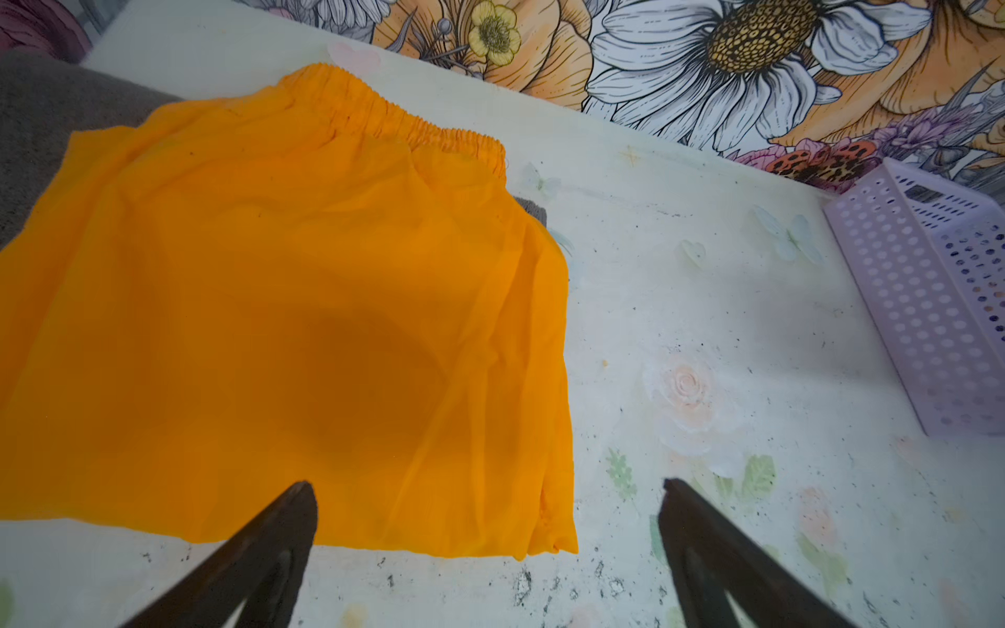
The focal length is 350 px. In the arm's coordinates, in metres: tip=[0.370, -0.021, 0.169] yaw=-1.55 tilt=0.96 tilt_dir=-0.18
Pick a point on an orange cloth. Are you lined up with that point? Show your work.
Orange cloth: pixel (284, 284)
Spot straight below the gripper: (432, 501)
Error right in the image ≈ -0.088 m
Error up in the image ≈ 0.095 m
Image right, in the arm's axes = (cos(yaw), sin(yaw)) = (cos(-1.55), sin(-1.55)) = (0.021, -1.000)
Image up, in the arm's axes = (-sin(yaw), cos(yaw)) = (1.000, 0.021)
Move = error right × image right + error up × image up = -0.088 × (0.021, -1.000) + 0.095 × (1.000, 0.021) = (0.093, 0.090) m
Target = tip + move = (0.370, -0.021) + (0.093, 0.090) = (0.463, 0.069) m
Distance to move = √(0.093² + 0.090²) = 0.129 m
Lined up (within 0.02 m)? 0.129 ≥ 0.02, so no
